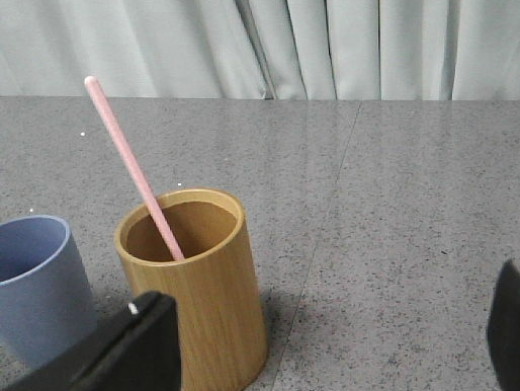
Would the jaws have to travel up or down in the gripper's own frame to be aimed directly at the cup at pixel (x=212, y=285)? down
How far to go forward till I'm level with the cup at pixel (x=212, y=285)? about 0.167 metres
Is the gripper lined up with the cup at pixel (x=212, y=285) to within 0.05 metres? no
